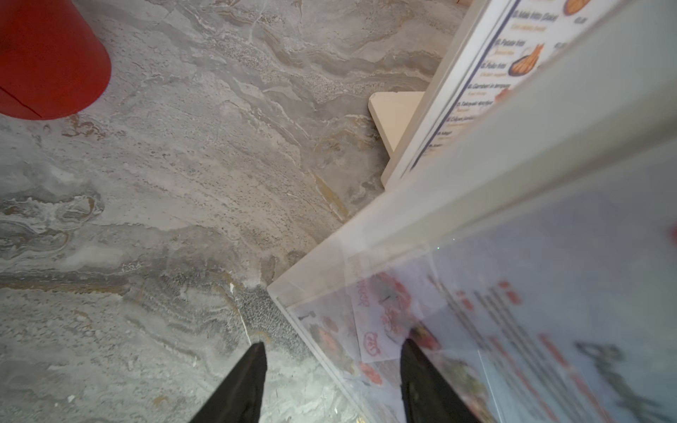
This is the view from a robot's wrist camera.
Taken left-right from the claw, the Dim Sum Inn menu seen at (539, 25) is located 11.5cm right.
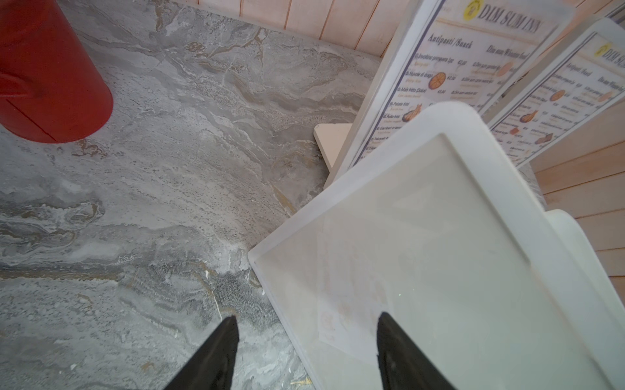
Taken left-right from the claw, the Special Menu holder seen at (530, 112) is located 29.6cm right.
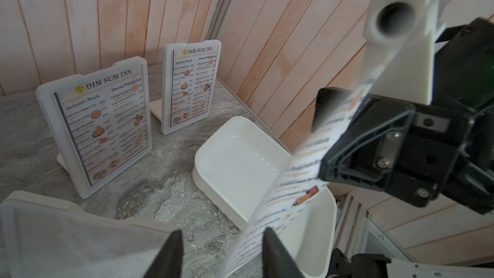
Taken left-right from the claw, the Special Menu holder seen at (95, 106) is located 19.7cm left.
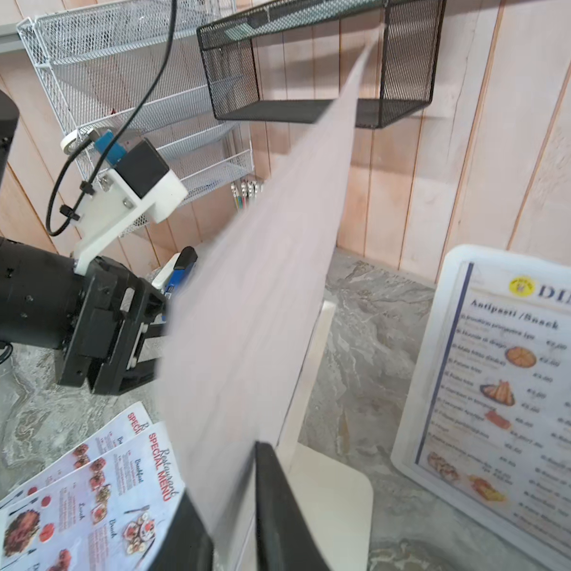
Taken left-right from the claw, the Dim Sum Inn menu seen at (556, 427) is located 22.9cm right.
